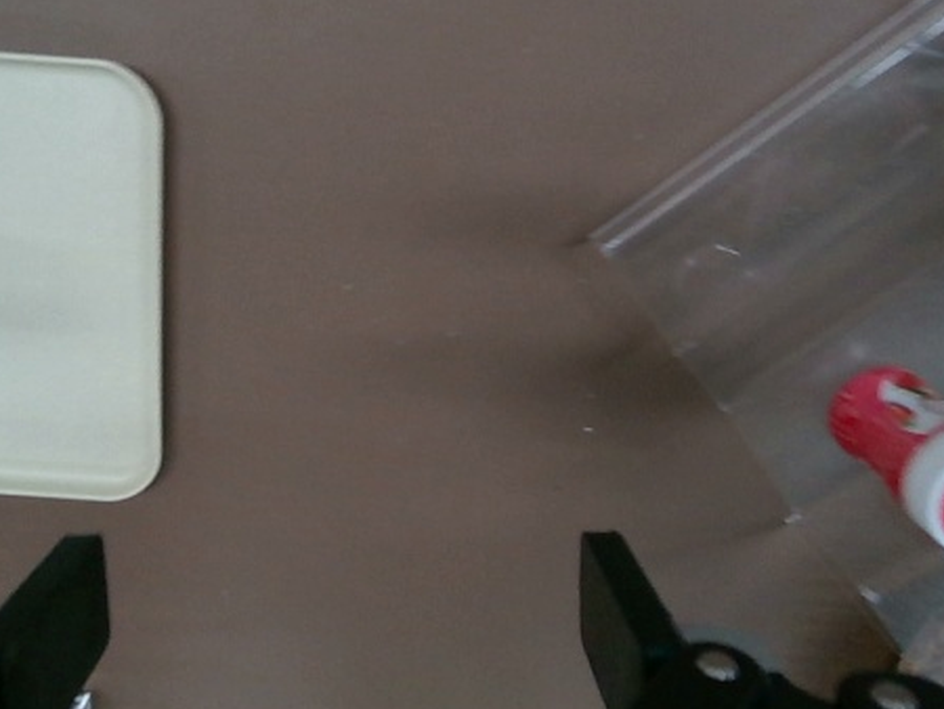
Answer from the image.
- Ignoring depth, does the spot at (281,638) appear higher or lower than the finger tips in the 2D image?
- In the 2D image, the spot at (281,638) appears lower than the finger tips.
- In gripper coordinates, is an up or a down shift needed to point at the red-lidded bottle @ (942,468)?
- Move down.
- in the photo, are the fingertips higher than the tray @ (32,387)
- No.
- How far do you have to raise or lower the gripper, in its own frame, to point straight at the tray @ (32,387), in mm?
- Shift 66 mm down.
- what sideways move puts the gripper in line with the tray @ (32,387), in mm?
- 214 mm to the left, approximately.
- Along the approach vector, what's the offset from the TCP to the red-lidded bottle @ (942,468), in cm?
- Approximately 16.6 cm.
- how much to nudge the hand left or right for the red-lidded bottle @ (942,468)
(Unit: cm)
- That's 23.0 cm to the right.
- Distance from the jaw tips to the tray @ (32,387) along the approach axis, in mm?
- The tray @ (32,387) is 328 mm ahead.
